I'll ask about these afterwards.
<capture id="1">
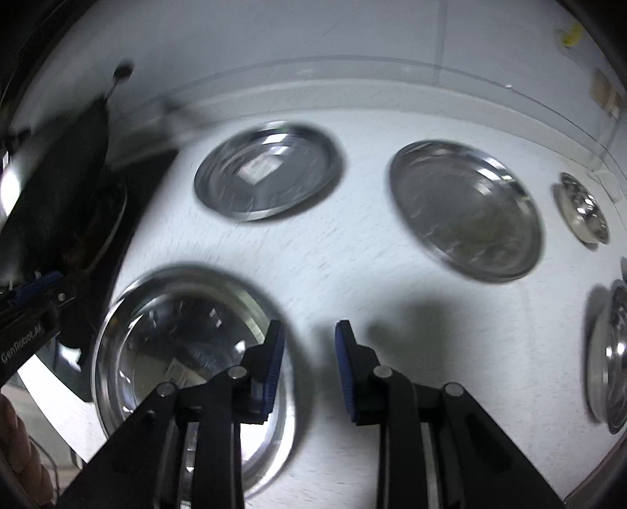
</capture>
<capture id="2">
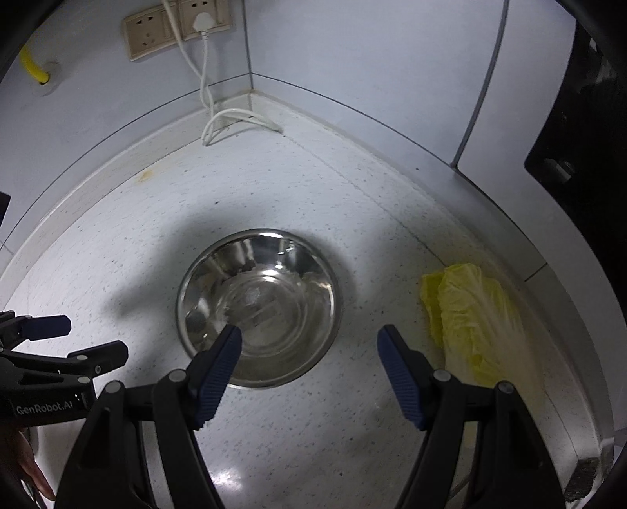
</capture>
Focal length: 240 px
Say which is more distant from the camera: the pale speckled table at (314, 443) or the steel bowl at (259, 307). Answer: the steel bowl
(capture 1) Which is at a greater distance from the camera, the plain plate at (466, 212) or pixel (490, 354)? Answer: the plain plate at (466, 212)
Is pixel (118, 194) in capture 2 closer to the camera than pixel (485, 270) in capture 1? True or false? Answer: false
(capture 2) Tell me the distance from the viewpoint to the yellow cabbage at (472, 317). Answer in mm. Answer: 155 mm
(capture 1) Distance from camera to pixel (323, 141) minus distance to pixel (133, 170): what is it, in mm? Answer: -61 mm
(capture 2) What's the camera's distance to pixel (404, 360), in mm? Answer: 82 mm
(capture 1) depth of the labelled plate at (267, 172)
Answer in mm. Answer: 265 mm
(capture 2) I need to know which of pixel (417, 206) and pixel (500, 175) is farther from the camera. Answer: pixel (417, 206)
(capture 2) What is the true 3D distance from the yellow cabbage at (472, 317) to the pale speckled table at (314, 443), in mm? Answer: 163 mm
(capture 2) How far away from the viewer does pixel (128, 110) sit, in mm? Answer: 255 mm
